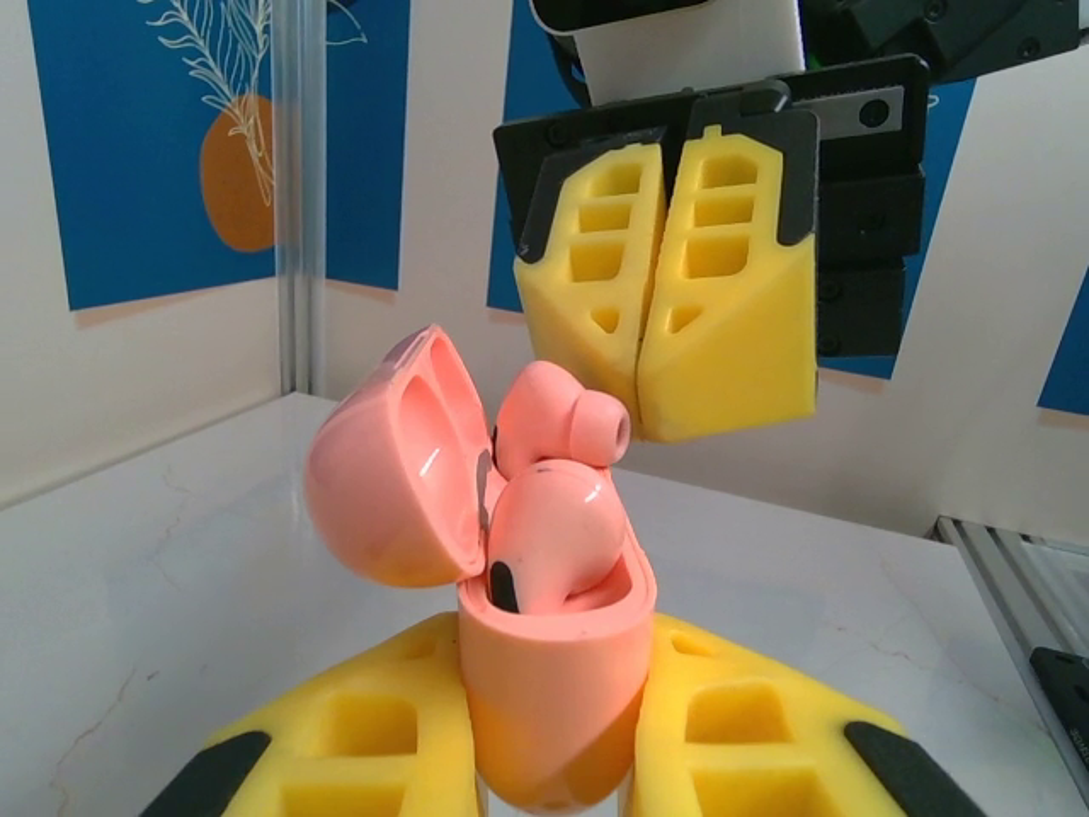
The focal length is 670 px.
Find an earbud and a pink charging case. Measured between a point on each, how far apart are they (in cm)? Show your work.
Earbud: at (557, 531), depth ≈ 6.9 cm
Pink charging case: at (405, 485), depth ≈ 6.2 cm
Difference in the image plane ≈ 1.5 cm
Depth difference = 6.9 − 6.2 = 0.7 cm
Total distance = √(difference in the image plane² + depth difference²) = √(1.5² + 0.7²) = 1.7 cm
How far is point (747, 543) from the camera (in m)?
0.560
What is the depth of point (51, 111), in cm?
49.9
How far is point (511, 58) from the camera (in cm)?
66.1
